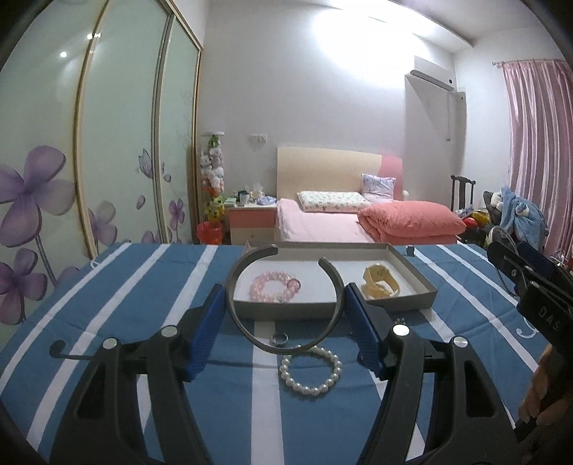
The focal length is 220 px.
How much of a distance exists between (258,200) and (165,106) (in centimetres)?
123.6

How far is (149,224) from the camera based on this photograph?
1311 mm

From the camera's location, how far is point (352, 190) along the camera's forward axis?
2.29m

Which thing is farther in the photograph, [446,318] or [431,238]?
[431,238]

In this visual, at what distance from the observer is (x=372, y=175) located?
87.69 inches

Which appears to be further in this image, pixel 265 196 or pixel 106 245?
pixel 265 196

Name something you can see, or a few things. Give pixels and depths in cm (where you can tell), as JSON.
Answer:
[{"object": "small metal ring", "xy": [279, 339]}, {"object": "shallow grey cardboard tray", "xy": [412, 299], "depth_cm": 28.4}, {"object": "yellow watch", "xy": [380, 286]}, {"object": "white pearl bracelet", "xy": [311, 370]}, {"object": "pink bead bracelet", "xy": [274, 286]}, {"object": "blue-and-white striped table", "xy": [150, 304], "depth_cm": 29.1}]

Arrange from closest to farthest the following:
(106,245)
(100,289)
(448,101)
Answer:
1. (100,289)
2. (106,245)
3. (448,101)

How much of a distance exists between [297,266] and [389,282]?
0.18 metres

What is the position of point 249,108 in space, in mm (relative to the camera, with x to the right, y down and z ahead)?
(-373, -1291, 2001)

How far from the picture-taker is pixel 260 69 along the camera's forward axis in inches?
72.81

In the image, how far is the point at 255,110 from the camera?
2013 millimetres

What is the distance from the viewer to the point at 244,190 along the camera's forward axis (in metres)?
2.28

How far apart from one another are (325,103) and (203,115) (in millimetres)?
1302

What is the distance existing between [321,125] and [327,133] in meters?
0.11

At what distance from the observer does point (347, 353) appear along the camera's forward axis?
231mm

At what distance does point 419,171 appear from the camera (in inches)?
92.27

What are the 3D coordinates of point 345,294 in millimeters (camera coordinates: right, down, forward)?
(32, 33, 112)
